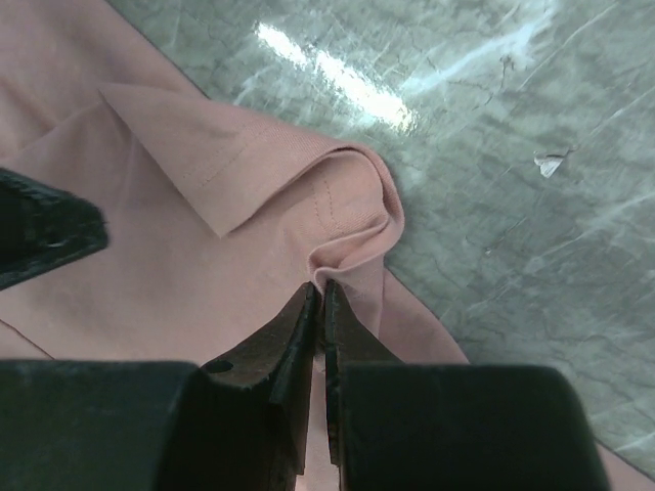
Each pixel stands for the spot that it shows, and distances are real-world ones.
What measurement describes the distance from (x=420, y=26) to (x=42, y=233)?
0.129m

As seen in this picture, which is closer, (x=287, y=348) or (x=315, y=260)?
(x=287, y=348)

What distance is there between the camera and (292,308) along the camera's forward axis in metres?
0.116

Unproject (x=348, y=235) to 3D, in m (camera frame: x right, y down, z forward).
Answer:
(0.004, -0.003, 0.140)

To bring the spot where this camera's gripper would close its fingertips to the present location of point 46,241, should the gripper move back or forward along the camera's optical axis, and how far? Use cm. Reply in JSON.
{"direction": "back", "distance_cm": 5.1}

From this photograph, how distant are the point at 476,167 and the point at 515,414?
122 millimetres

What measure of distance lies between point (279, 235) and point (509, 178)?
0.276 ft

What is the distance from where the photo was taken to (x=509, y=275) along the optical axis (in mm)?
145

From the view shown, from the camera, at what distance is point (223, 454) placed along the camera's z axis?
4.7 cm

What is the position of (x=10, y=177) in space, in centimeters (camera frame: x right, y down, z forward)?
(-7.6, -1.6, 9.4)

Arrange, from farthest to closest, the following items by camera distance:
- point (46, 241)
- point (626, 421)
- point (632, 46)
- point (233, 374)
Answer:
point (626, 421)
point (632, 46)
point (46, 241)
point (233, 374)

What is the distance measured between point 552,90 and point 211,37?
12.3 centimetres

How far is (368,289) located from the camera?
14.6 centimetres

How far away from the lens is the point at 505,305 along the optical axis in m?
0.147

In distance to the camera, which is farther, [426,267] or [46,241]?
[426,267]

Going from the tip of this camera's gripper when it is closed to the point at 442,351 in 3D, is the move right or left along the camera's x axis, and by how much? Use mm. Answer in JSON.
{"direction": "right", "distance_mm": 45}

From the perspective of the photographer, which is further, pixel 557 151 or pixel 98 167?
pixel 98 167

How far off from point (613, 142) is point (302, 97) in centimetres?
10.7

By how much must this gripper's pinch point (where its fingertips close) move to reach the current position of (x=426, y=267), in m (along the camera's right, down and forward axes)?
(0.039, -0.009, 0.002)

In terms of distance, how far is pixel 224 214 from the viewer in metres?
0.151

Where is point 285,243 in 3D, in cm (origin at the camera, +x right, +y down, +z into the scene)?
(-1.9, 0.0, 15.1)

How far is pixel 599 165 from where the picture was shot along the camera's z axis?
132 mm

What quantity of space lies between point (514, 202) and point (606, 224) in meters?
0.031

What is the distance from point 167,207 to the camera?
16.1 centimetres

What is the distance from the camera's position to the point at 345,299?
0.418 ft

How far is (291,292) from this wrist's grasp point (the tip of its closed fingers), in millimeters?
13

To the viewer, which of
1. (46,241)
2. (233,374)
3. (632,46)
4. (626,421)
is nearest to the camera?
(233,374)
